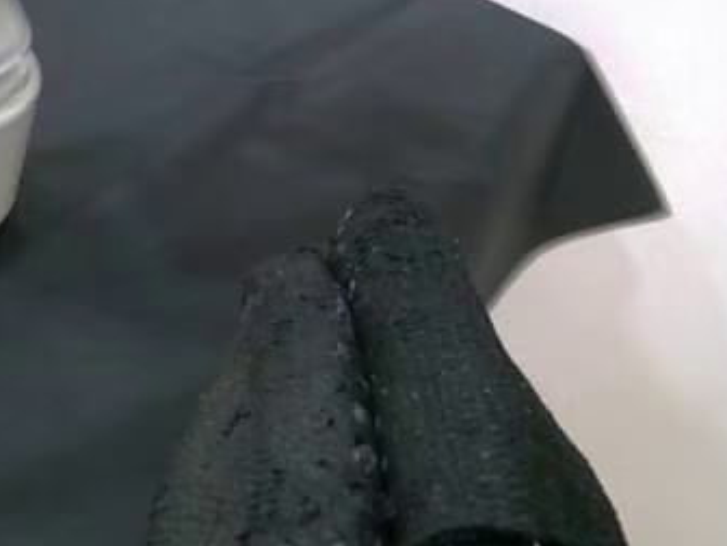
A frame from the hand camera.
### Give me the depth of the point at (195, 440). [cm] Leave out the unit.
6.6

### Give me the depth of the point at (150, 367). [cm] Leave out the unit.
21.1

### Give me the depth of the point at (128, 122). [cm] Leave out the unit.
28.5

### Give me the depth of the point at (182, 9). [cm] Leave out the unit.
36.4

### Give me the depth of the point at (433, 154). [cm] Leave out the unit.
34.2

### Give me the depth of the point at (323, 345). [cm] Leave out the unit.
7.1

